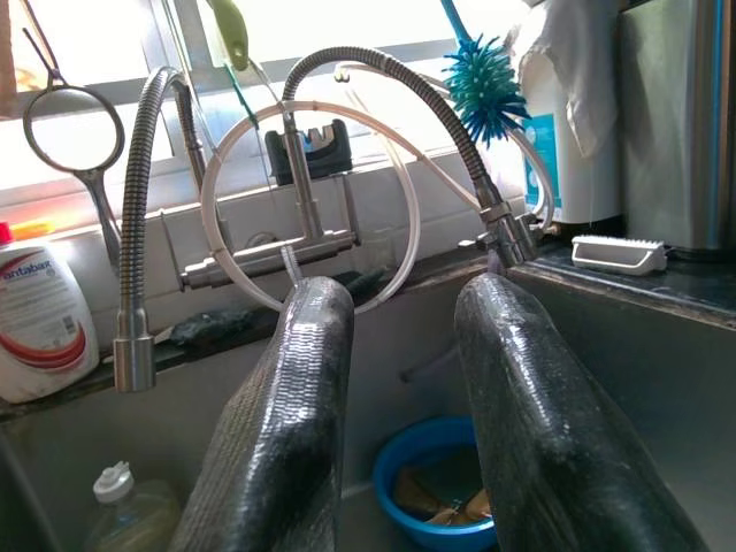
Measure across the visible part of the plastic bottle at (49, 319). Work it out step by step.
Actual size ≈ 12.7 cm
Edge pixels: (49, 248), (49, 393)
Apparent size = 393 - 248 = 145 px
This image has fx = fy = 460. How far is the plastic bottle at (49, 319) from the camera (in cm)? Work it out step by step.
Depth = focal length · actual size / apparent size = 460 · 12.7 / 145 = 40.3 cm
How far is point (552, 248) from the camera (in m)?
0.501
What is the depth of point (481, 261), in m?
0.536
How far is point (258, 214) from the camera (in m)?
0.488
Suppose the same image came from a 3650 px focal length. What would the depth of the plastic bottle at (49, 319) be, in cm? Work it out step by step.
Depth = focal length · actual size / apparent size = 3650 · 12.7 / 145 = 319.7 cm
